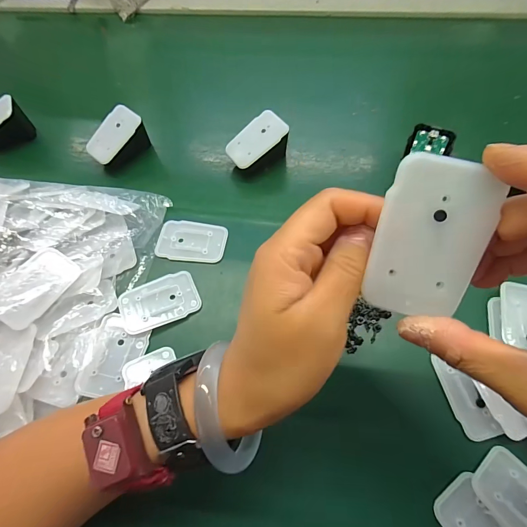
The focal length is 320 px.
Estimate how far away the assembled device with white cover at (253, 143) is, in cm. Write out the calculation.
Edges: (231, 160), (282, 119)
Real span ≈ 7.4 cm
Span in the image = √((282 − 231)² + (160 − 119)²) = 65 px
Depth = focal length × real span ÷ span in the image = 320 × 7.4 ÷ 65 = 36.4 cm
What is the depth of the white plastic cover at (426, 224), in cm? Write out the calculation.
Edges: (458, 158), (406, 315)
Real span ≈ 7.0 cm
Span in the image = √((458 − 406)² + (315 − 158)²) = 165 px
Depth = focal length × real span ÷ span in the image = 320 × 7.0 ÷ 165 = 13.6 cm
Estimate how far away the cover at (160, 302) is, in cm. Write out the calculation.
Edges: (121, 317), (196, 288)
Real span ≈ 7.5 cm
Span in the image = √((196 − 121)² + (317 − 288)²) = 80 px
Depth = focal length × real span ÷ span in the image = 320 × 7.5 ÷ 80 = 30.0 cm
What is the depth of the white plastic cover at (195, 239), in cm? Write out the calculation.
Edges: (158, 237), (225, 247)
Real span ≈ 6.9 cm
Span in the image = √((225 − 158)² + (247 − 237)²) = 68 px
Depth = focal length × real span ÷ span in the image = 320 × 6.9 ÷ 68 = 32.5 cm
